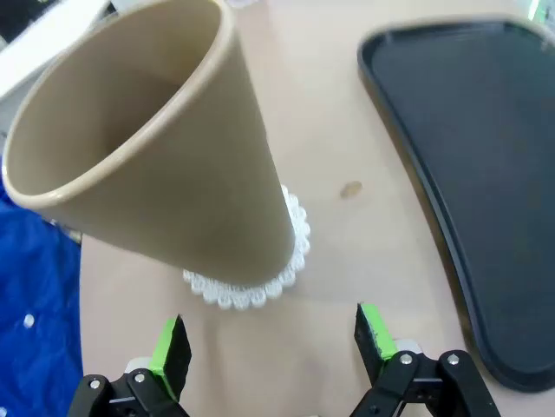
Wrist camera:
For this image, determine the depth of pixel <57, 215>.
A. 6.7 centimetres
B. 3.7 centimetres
A.
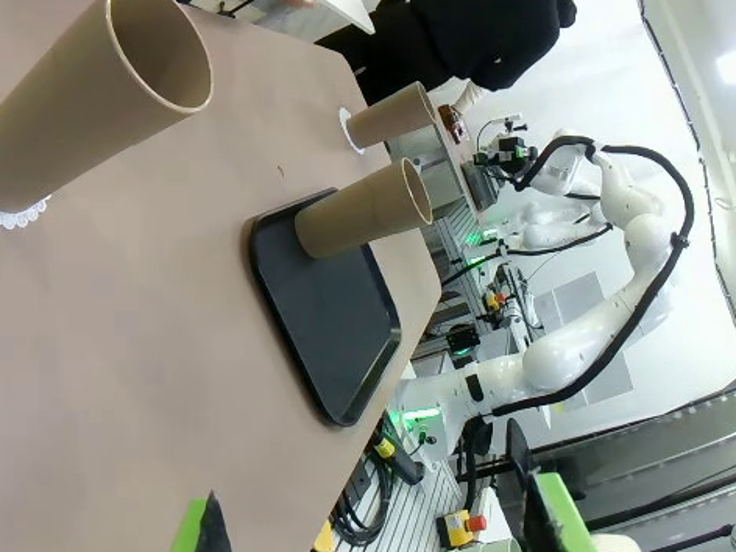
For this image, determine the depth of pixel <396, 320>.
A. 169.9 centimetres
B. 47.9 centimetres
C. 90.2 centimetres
C.
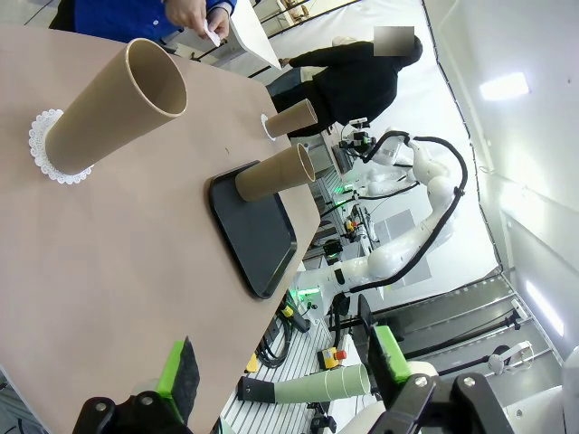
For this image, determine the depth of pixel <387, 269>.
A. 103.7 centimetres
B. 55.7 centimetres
A.
